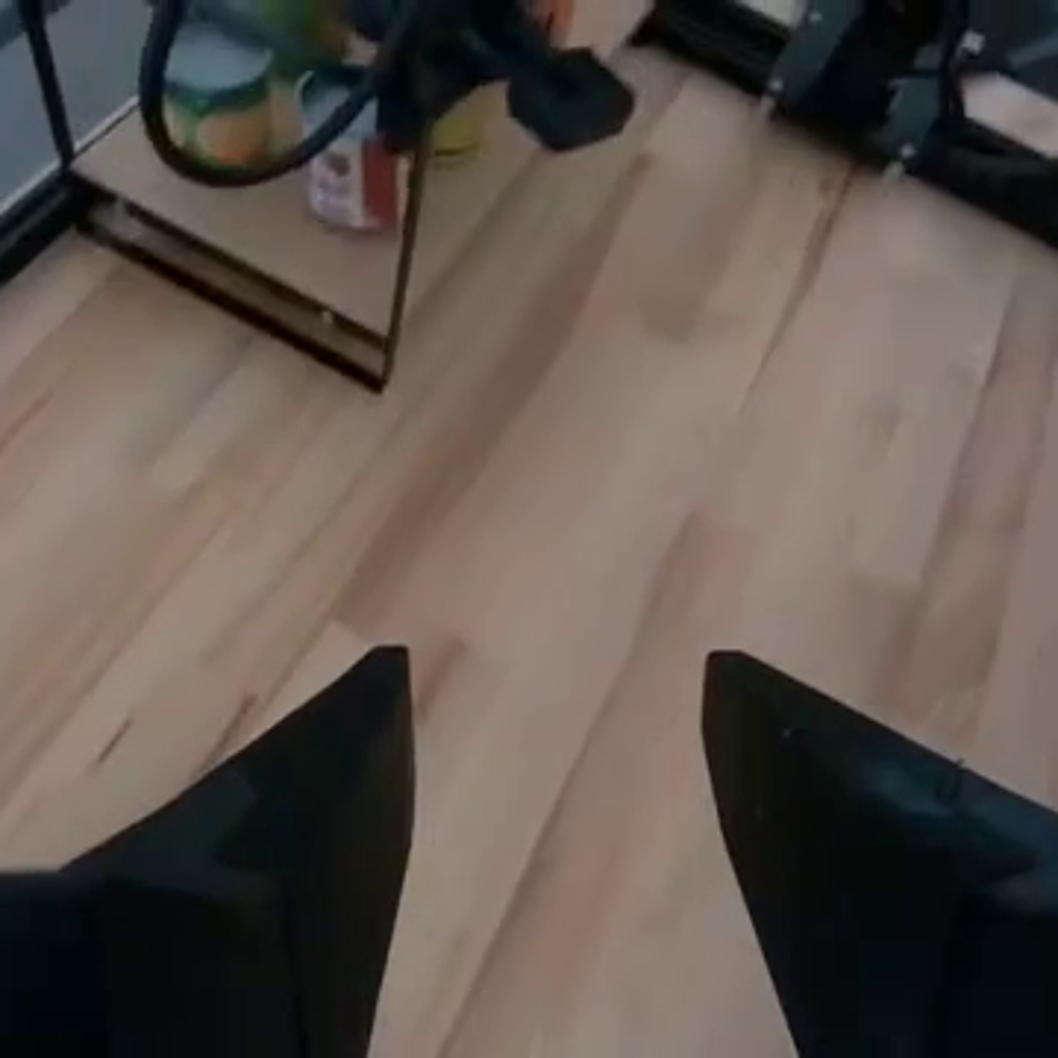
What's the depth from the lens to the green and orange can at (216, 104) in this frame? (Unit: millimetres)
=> 480mm
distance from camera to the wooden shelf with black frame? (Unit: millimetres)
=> 497mm
